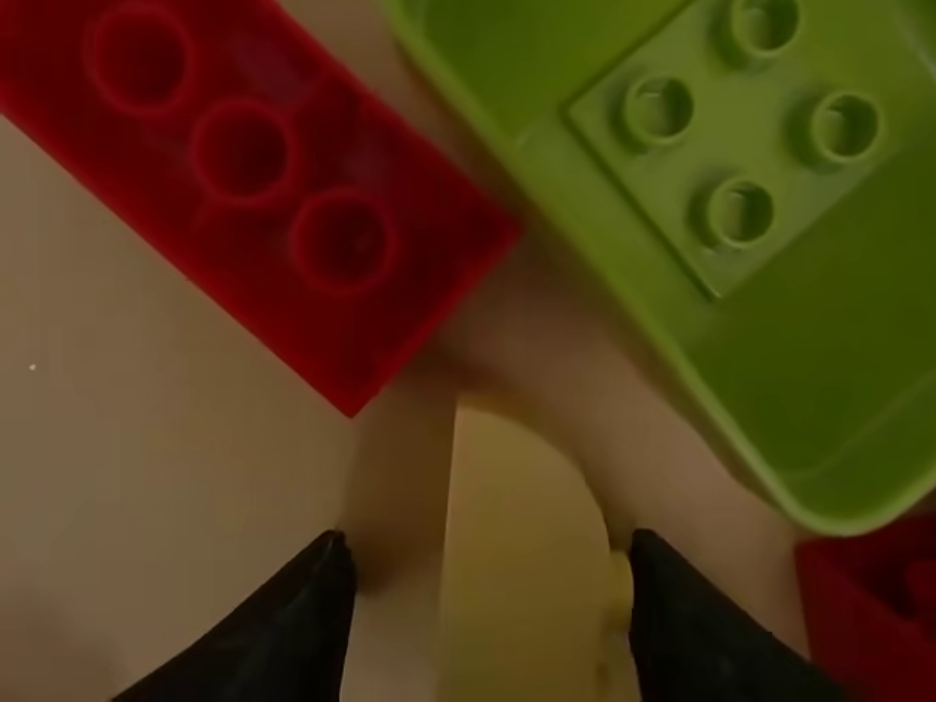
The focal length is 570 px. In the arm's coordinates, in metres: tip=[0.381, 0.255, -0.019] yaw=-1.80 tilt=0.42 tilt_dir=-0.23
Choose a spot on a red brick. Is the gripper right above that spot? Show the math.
Red brick: at (293, 190)
Where the gripper would land: (483, 563)
Offset right in the image ≈ -0.024 m
Offset up in the image ≈ 0.057 m
Image right, in the arm's axes = (cos(yaw), sin(yaw)) = (cos(-1.80), sin(-1.80)) = (-0.227, -0.974)
Image up, in the arm's axes = (-sin(yaw), cos(yaw)) = (0.974, -0.227)
Move = offset right × image right + offset up × image up = -0.024 × (-0.227, -0.974) + 0.057 × (0.974, -0.227) = (0.061, 0.010) m
New position = tip + move = (0.381, 0.255) + (0.061, 0.010) = (0.442, 0.265) m
Length of the move = √(0.061² + 0.010²) = 0.062 m
Lined up (within 0.02 m)? 0.062 ≥ 0.02, so no
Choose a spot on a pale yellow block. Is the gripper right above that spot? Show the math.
Pale yellow block: at (528, 571)
Where the gripper would land: (483, 563)
Offset right in the image ≈ 0.006 m
Offset up in the image ≈ 0.005 m
Image right, in the arm's axes = (cos(yaw), sin(yaw)) = (cos(-1.80), sin(-1.80)) = (-0.227, -0.974)
Image up, in the arm's axes = (-sin(yaw), cos(yaw)) = (0.974, -0.227)
Move = offset right × image right + offset up × image up = 0.006 × (-0.227, -0.974) + 0.005 × (0.974, -0.227) = (0.004, -0.007) m
New position = tip + move = (0.381, 0.255) + (0.004, -0.007) = (0.385, 0.248) m
Length of the move = √(0.004² + (-0.007)²) = 0.008 m
Lined up (within 0.02 m)? 0.008 < 0.02, so yes
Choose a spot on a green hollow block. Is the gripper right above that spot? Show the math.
Green hollow block: at (818, 338)
Where the gripper would land: (483, 563)
Offset right in the image ≈ 0.041 m
Offset up in the image ≈ 0.037 m
Image right, in the arm's axes = (cos(yaw), sin(yaw)) = (cos(-1.80), sin(-1.80)) = (-0.227, -0.974)
Image up, in the arm's axes = (-sin(yaw), cos(yaw)) = (0.974, -0.227)
Move = offset right × image right + offset up × image up = 0.041 × (-0.227, -0.974) + 0.037 × (0.974, -0.227) = (0.027, -0.048) m
New position = tip + move = (0.381, 0.255) + (0.027, -0.048) = (0.408, 0.207) m
Length of the move = √(0.027² + (-0.048)²) = 0.055 m
Lined up (within 0.02 m)? 0.055 ≥ 0.02, so no
